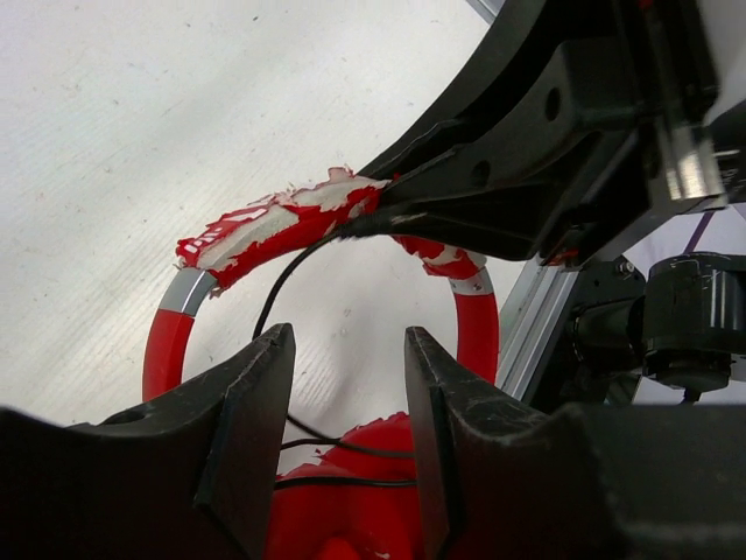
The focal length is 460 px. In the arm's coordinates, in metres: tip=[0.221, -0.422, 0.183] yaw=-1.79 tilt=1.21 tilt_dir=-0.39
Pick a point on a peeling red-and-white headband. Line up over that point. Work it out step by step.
Peeling red-and-white headband: pixel (283, 222)
Spot straight below the gripper: (250, 375)
Error right in the image: about -0.024 m, ignoring height (the point only appears right of the landing spot because of the viewpoint)
Error up in the image: about 0.035 m
Image right, in the arm's axes = (cos(yaw), sin(yaw)) = (cos(-1.79), sin(-1.79)) = (-0.217, -0.976)
Image up, in the arm's axes = (-sin(yaw), cos(yaw)) = (0.976, -0.217)
Move = error right * image right + error up * image up = -0.024 * (-0.217, -0.976) + 0.035 * (0.976, -0.217) = (0.039, 0.016) m
Goal = tip + move = (0.221, -0.422) + (0.039, 0.016) = (0.260, -0.406) m
Length of the move = sqrt(0.039^2 + 0.016^2) = 0.042 m
Lined up before moving (within 0.02 m)? 0.042 >= 0.02, so no
